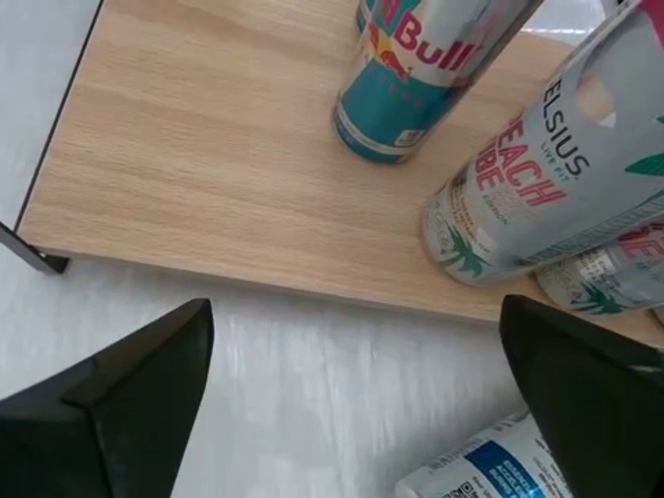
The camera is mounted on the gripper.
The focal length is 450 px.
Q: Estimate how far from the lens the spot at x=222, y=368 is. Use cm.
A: 22.8 centimetres
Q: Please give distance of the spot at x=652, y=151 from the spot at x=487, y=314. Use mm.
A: 121 millimetres
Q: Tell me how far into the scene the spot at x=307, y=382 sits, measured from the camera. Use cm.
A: 23.6 centimetres
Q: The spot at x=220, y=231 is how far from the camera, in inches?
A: 8.0 inches
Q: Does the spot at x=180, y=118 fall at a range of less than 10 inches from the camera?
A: Yes
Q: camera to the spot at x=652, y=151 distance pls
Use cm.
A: 11.7 centimetres
